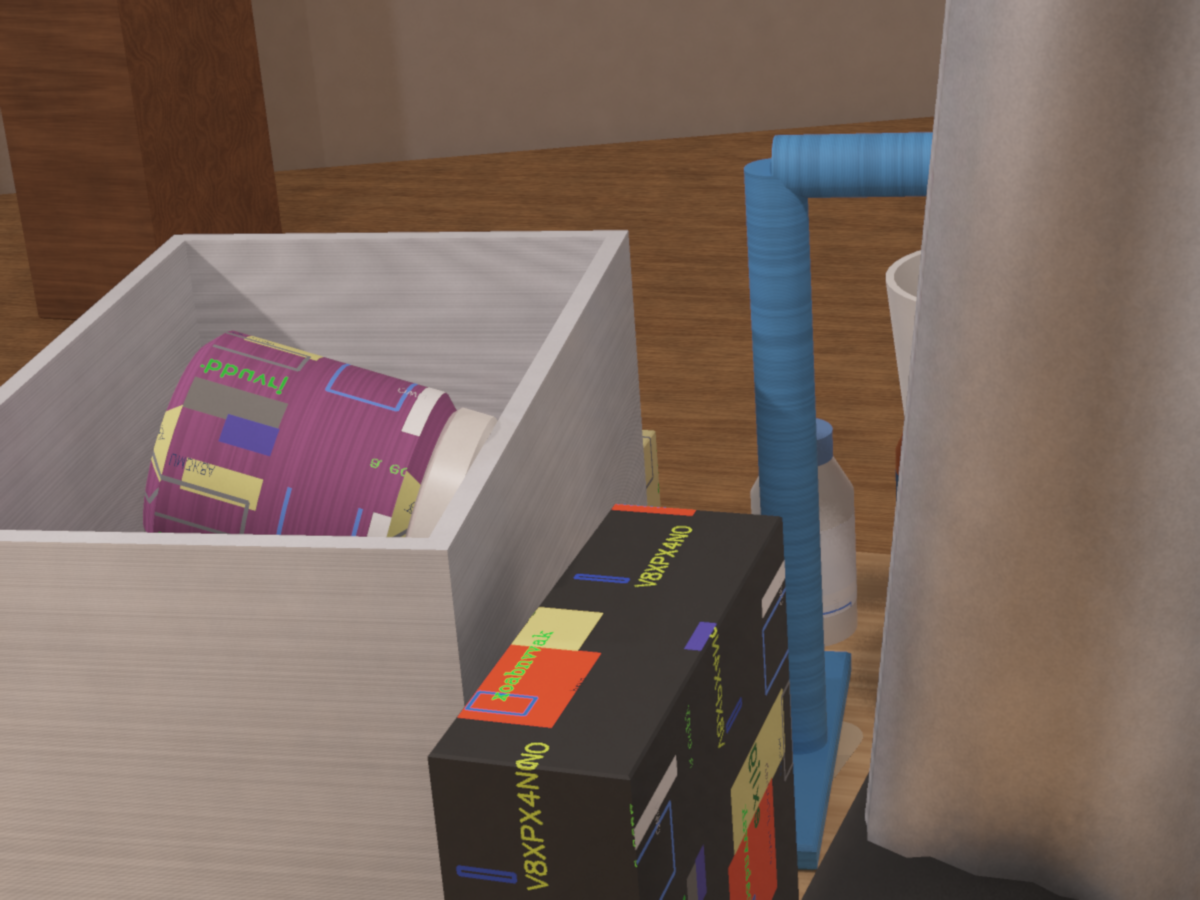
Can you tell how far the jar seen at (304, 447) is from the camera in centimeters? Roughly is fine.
71
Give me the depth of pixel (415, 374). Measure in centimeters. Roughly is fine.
96
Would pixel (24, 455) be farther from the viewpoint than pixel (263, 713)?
Yes
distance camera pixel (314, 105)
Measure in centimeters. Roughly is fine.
416
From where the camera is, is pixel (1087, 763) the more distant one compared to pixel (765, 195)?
No
